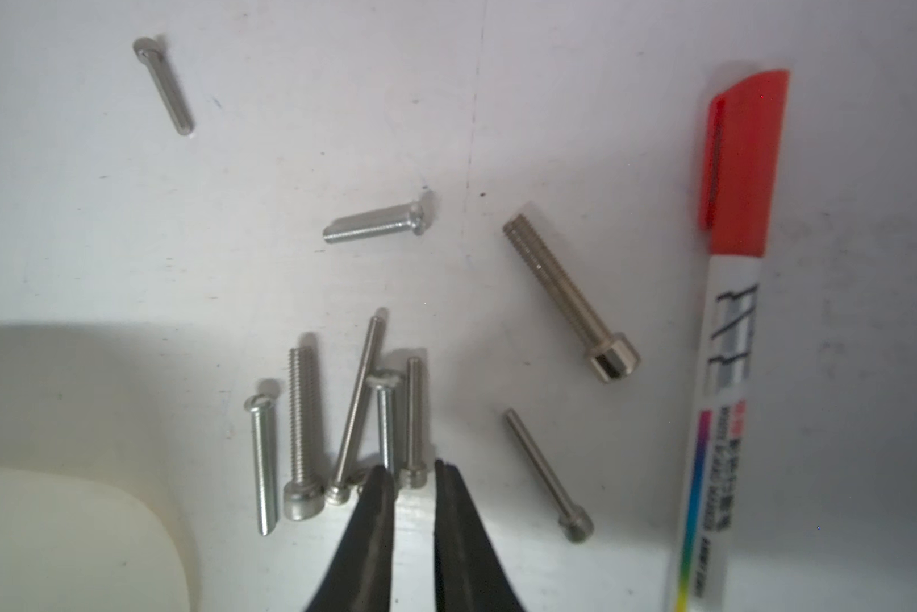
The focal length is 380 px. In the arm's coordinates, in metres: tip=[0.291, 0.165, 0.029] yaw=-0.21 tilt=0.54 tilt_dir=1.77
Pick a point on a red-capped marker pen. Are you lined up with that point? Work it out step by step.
Red-capped marker pen: at (730, 313)
Spot straight below the gripper: (421, 450)
Error right in the image ≈ 0.077 m
Error up in the image ≈ 0.041 m
Image right, in the arm's axes = (cos(yaw), sin(yaw)) = (cos(-0.21), sin(-0.21)) = (0.978, -0.208)
Image up, in the arm's axes = (-sin(yaw), cos(yaw)) = (0.208, 0.978)
Move = error right × image right + error up × image up = 0.077 × (0.978, -0.208) + 0.041 × (0.208, 0.978) = (0.084, 0.024) m
Goal = tip + move = (0.291, 0.165) + (0.084, 0.024) = (0.375, 0.189) m
Distance to move = √(0.084² + 0.024²) = 0.087 m
Lined up (within 0.02 m)? 0.087 ≥ 0.02, so no
